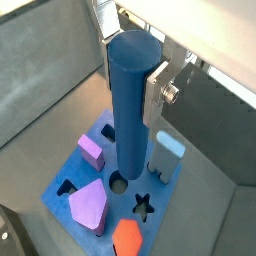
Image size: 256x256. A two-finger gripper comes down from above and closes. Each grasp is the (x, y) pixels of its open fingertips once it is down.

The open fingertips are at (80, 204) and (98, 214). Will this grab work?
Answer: No

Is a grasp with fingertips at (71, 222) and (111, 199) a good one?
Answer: Yes

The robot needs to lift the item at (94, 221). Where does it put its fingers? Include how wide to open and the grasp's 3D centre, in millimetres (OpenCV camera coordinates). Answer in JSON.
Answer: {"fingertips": [[72, 233], [112, 191]], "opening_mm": 77, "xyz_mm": [-51, 102, 253]}

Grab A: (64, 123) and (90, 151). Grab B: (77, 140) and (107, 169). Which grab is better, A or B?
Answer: B

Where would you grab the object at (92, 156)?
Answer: [[82, 172], [100, 139]]

